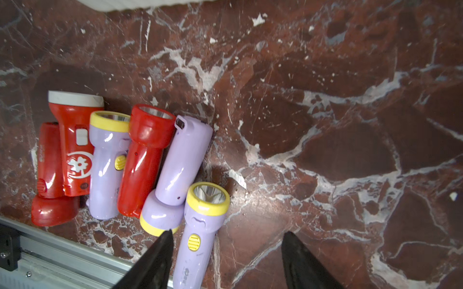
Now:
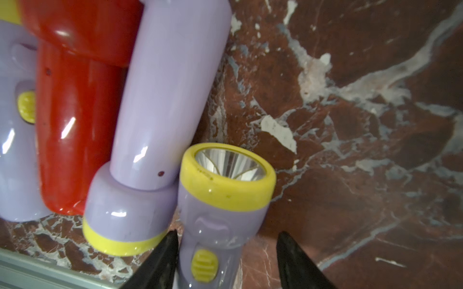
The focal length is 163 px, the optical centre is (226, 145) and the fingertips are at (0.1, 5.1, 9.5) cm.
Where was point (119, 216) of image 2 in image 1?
[158, 216]
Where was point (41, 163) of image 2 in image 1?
[122, 188]
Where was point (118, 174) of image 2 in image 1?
[158, 196]
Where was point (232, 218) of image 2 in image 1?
[207, 218]
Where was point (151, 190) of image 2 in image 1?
[173, 205]
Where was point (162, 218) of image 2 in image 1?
[177, 219]
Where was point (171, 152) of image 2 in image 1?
[183, 188]
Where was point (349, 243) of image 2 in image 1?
[277, 240]
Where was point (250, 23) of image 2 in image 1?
[223, 127]
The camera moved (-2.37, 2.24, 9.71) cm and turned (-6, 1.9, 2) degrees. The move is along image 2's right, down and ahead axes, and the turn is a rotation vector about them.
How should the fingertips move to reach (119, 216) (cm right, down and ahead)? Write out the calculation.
Match in image 1: (158, 216)
Lens distortion: small
Without the rotation = (158, 216) rotated by (6, -1.9, -2) degrees = (157, 200)
Shift in x = 157 - 119 = 38 px
Pixels from centre = 157 - 226 = -69 px
Depth = (focal length * move right - pixels from centre * move ahead) / shift = (163 * (-2.37) - (-69) * 9.71) / 38 = (-386.31 - (-669.99)) / 38 = 283.68 / 38 = 7.5 cm
Right of the camera: about -4.9 cm
Down from the camera: about 3.0 cm
From the fingertips = (right, down, depth) - fingertips = (-4.9, 3.0, 7.5) - (0.1, 5.1, 9.5) = (-5.0, -2.1, -2.0) cm
Between the fingers? no
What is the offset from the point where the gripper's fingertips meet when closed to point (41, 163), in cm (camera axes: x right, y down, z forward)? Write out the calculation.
Match in image 1: (122, 188)
Lens distortion: small
Without the rotation = (122, 188) rotated by (6, -1.9, -2) degrees = (118, 175)
Shift in x = 118 - 41 = 77 px
Pixels from centre = 118 - 226 = -108 px
Depth = (focal length * move right - pixels from centre * move ahead) / shift = (163 * (-2.37) - (-108) * 9.71) / 77 = (-386.31 - (-1048.68)) / 77 = 662.37 / 77 = 8.6 cm
Right of the camera = (x - centre x) * depth / focal length = (41 - 226) * 8.6 / 163 = -9.8 cm
Down from the camera = (y - centre y) * depth / focal length = (163 - 145) * 8.6 / 163 = 0.9 cm
From the fingertips = (right, down, depth) - fingertips = (-9.8, 0.9, 8.6) - (0.1, 5.1, 9.5) = (-9.9, -4.2, -0.9) cm
Between the fingers? no
